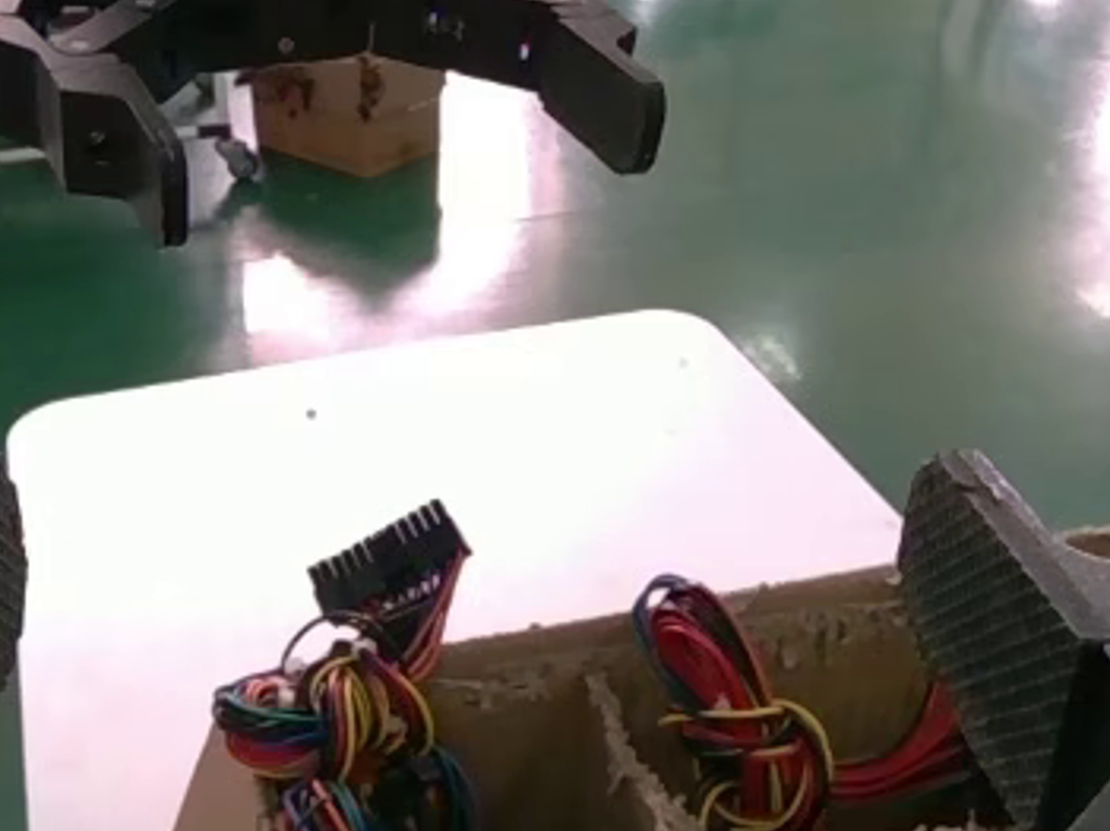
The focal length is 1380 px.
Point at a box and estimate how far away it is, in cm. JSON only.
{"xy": [339, 112], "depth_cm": 303.9}
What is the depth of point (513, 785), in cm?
45.4
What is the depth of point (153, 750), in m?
0.768
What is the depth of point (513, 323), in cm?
259.3
